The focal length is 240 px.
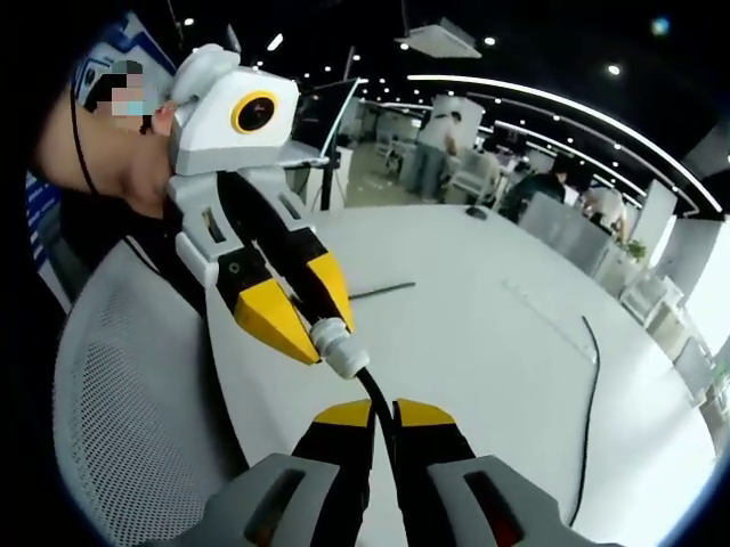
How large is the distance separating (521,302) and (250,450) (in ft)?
1.813

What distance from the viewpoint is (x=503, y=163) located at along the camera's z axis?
9.019ft

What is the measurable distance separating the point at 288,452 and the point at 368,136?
18.420ft

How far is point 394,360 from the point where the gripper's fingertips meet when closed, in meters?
0.181

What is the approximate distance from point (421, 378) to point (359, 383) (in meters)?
0.079

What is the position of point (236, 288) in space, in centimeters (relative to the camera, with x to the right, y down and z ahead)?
(-6.5, 0.3, 10.0)

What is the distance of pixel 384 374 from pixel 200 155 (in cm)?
28.5

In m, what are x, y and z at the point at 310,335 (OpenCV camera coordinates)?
(-0.034, 0.027, 0.120)

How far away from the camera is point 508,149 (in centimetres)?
266.3

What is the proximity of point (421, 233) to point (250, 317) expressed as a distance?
594 mm

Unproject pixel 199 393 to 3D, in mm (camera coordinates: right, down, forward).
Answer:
(-203, 127, 201)

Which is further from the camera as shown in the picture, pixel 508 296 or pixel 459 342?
pixel 508 296

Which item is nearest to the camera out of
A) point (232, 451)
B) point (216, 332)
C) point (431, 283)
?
point (232, 451)

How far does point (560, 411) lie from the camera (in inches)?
9.86

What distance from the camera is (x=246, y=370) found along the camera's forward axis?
0.800 feet

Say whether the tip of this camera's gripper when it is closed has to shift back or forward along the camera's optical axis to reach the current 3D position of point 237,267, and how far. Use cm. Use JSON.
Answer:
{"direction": "back", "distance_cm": 1.9}

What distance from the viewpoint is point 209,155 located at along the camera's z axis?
100mm

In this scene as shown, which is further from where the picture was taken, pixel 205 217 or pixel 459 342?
pixel 459 342

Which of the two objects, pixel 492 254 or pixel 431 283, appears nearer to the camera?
pixel 431 283

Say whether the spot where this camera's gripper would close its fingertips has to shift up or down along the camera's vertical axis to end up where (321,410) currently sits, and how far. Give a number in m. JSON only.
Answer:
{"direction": "down", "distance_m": 0.075}

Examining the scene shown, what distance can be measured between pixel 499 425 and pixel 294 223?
0.314m

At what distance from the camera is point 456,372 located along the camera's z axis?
0.301 metres

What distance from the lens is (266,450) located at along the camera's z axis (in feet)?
0.581

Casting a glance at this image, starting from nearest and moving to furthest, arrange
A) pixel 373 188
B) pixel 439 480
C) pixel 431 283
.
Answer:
pixel 439 480 → pixel 431 283 → pixel 373 188

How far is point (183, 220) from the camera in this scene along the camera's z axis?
0.314 ft

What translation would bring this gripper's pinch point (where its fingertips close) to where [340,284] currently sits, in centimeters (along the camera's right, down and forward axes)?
(-2.5, -6.1, 1.9)

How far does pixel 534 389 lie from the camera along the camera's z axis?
28.6cm
